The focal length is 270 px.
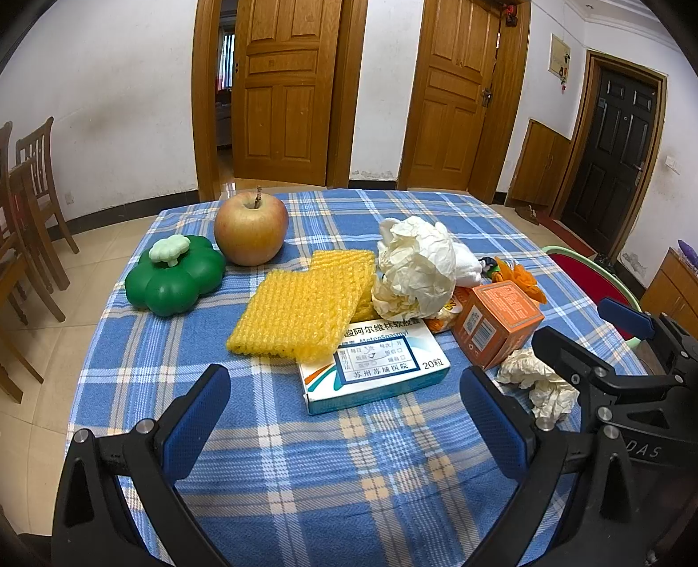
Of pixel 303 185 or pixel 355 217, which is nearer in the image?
pixel 355 217

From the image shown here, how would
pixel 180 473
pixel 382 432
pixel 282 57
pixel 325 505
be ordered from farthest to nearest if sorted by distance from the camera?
pixel 282 57 > pixel 382 432 > pixel 325 505 > pixel 180 473

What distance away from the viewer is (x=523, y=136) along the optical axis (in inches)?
68.31

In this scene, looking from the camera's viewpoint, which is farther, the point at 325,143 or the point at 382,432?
the point at 325,143

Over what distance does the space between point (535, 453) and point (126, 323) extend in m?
0.259

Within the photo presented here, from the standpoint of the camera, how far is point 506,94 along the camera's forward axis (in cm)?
152.6

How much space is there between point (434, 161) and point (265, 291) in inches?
87.87

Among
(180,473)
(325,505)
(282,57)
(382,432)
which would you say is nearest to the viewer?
(180,473)

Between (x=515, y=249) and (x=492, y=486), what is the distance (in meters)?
0.313

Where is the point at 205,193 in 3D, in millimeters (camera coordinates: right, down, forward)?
(-915, -577, 1514)

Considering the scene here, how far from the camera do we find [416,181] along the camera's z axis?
209.4cm

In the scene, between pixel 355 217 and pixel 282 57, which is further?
pixel 282 57

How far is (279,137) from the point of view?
5.661 ft

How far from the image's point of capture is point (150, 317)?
0.175m

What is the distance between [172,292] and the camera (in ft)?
0.562

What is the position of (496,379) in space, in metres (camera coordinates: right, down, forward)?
(0.104, 0.067, 0.164)

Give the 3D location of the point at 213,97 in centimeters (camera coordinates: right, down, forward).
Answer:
(-82.8, -114.7, 124.2)

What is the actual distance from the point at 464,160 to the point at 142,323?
8.254 ft

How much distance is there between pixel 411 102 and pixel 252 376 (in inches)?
72.46

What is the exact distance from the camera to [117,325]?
0.527 feet

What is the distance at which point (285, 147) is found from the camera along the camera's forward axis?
69.63 inches

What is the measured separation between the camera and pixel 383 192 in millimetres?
416

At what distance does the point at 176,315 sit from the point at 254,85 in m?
2.021
